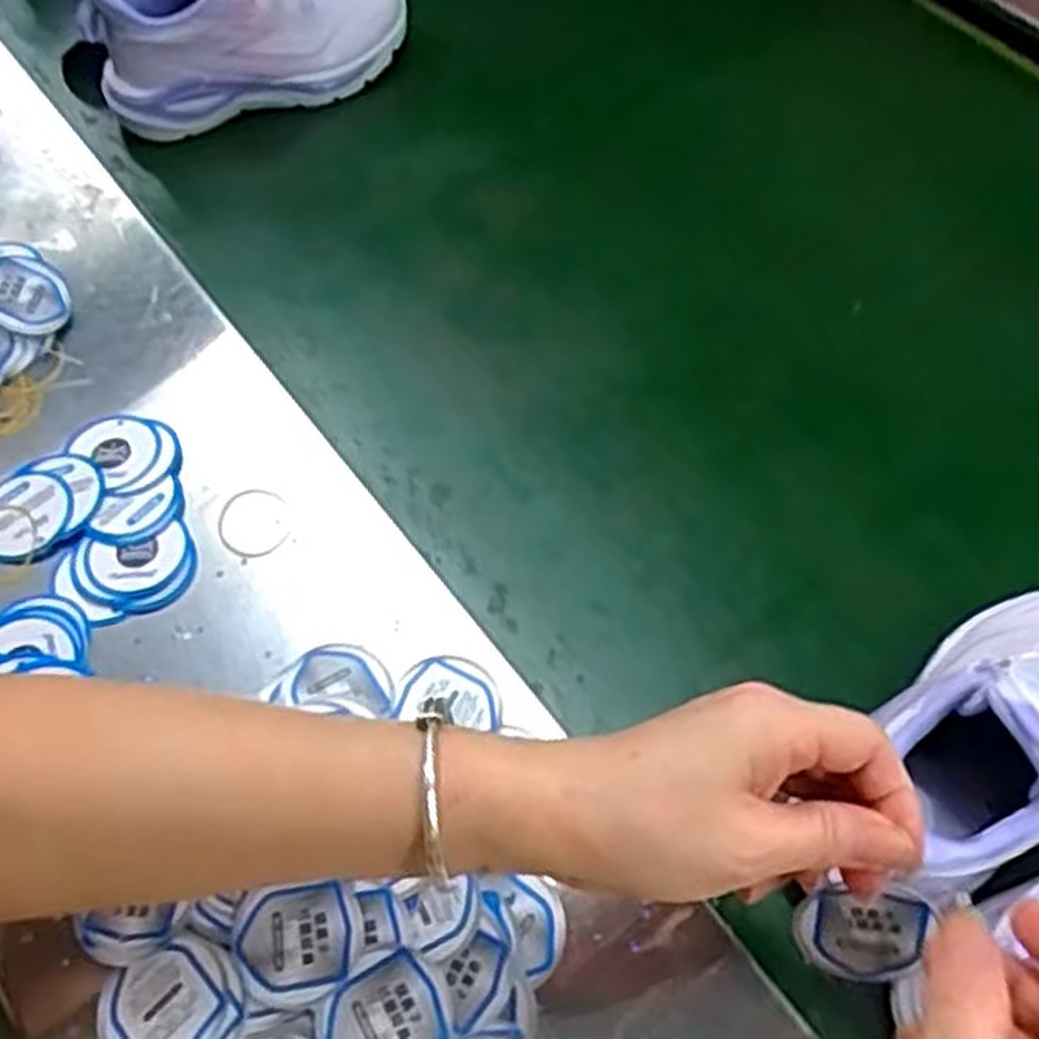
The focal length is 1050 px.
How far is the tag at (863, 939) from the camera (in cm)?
36.7
